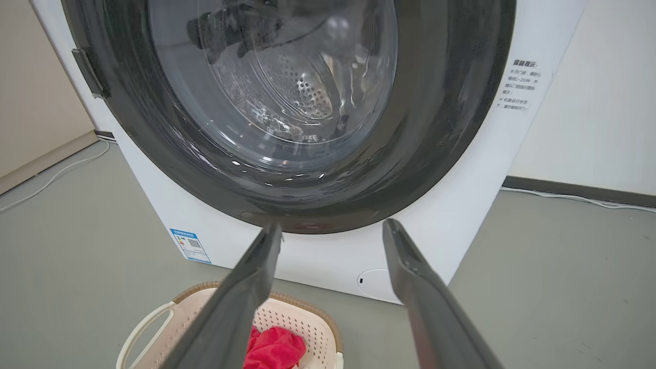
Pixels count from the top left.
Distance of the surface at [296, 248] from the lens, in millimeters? 481 mm
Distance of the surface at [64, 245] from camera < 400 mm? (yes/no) no
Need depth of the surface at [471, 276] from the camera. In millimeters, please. 583 mm
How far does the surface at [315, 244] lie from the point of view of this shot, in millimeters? 457 mm
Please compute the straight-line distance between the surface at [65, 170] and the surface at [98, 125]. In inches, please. 12.0 in
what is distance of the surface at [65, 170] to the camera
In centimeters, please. 99.4 cm
